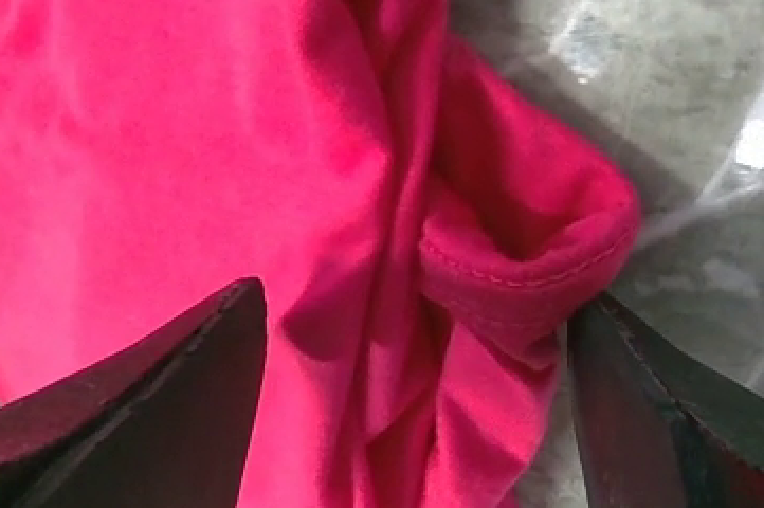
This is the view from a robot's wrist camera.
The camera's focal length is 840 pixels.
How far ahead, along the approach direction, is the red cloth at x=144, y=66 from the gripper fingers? 4.7 centimeters
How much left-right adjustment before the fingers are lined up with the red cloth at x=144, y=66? Left 5.6 centimeters
